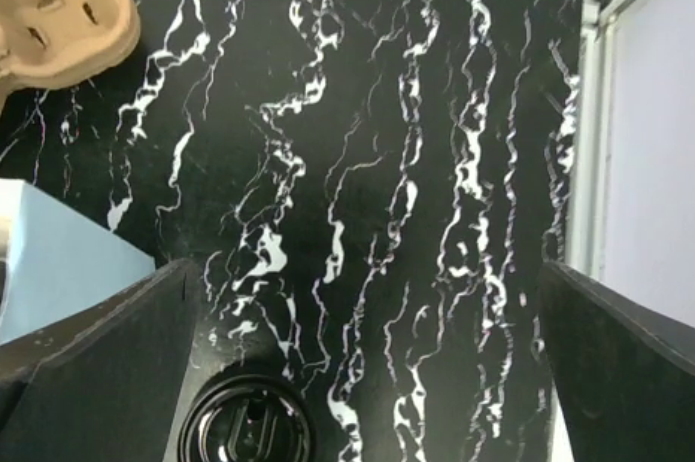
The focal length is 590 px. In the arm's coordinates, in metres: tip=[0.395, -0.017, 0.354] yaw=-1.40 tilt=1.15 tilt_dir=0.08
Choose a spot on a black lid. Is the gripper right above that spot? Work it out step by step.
Black lid: pixel (245, 444)
Going straight down, the gripper lands at: (290, 332)
Gap right in the image ≈ -0.031 m
Gap up in the image ≈ -0.076 m
Image right, in the arm's axes = (cos(yaw), sin(yaw)) = (cos(-1.40), sin(-1.40)) = (0.170, -0.985)
Image up, in the arm's axes = (-sin(yaw), cos(yaw)) = (0.985, 0.170)
Move = gap right · image right + gap up · image up = -0.031 · (0.170, -0.985) + (-0.076) · (0.985, 0.170) = (-0.080, 0.018) m
New position = tip + move = (0.395, -0.017) + (-0.080, 0.018) = (0.315, 0.001) m
Length of the move = √((-0.080)² + 0.018²) = 0.082 m
Lined up (within 0.02 m)? 0.082 ≥ 0.02, so no
